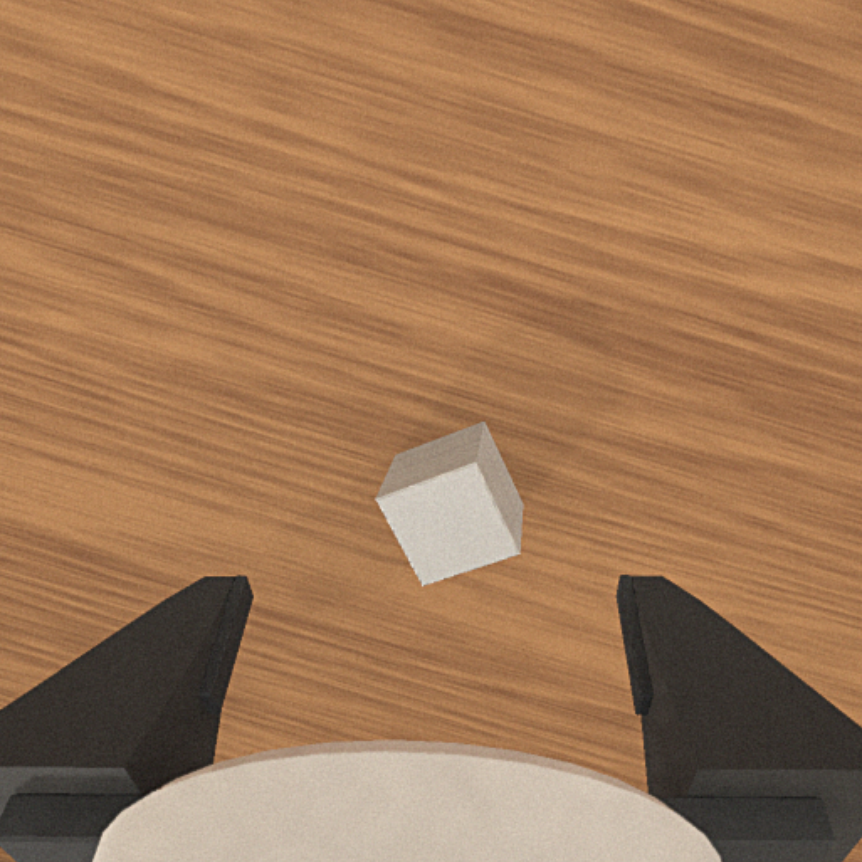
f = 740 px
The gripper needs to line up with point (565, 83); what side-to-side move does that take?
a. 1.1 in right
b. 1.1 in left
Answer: a. 1.1 in right
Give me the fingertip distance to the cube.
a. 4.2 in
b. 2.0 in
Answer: b. 2.0 in
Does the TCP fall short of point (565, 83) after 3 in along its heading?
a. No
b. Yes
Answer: b. Yes
